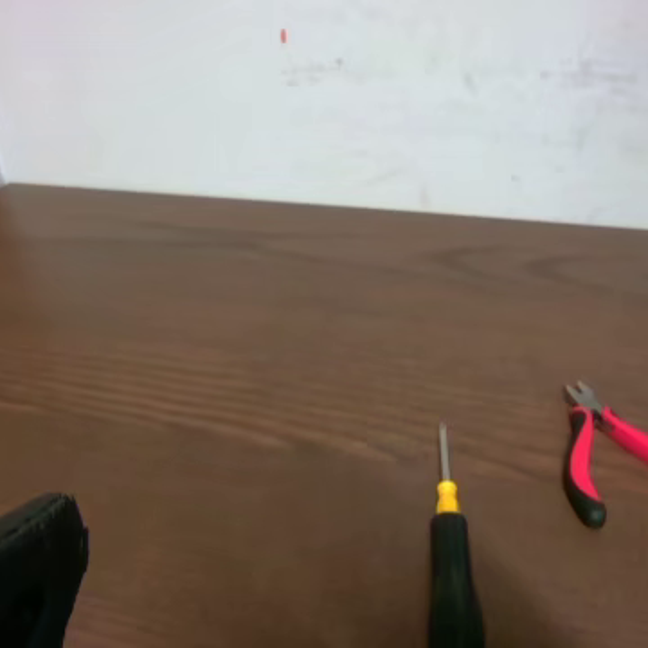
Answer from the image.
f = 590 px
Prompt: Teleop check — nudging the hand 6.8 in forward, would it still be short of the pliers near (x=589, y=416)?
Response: yes

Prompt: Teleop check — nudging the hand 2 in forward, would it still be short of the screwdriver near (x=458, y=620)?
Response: yes

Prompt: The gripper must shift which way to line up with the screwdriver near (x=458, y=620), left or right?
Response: Right.

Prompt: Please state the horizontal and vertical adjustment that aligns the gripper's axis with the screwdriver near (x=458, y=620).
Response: Right by 1.4 in and down by 5.7 in.

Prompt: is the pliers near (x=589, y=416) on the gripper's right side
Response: yes

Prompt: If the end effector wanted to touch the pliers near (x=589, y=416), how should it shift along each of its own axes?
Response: Right by 5.1 in, down by 5.1 in and forward by 8.5 in.

